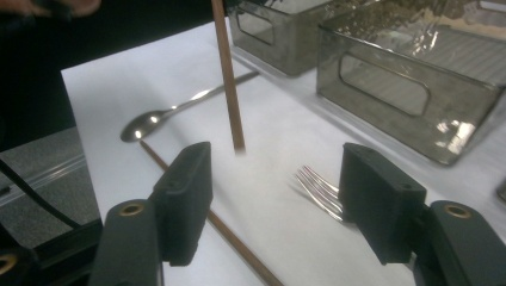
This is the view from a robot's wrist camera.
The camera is 176 millimetres above the work surface.
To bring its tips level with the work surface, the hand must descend 92 millimetres.
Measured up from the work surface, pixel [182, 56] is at 0 millimetres.
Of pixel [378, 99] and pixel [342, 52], pixel [342, 52] is higher.
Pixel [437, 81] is 69 millimetres above the work surface.
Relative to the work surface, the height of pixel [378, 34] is 36 millimetres.
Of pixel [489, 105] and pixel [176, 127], pixel [176, 127] is lower.
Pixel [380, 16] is 57 millimetres above the work surface.
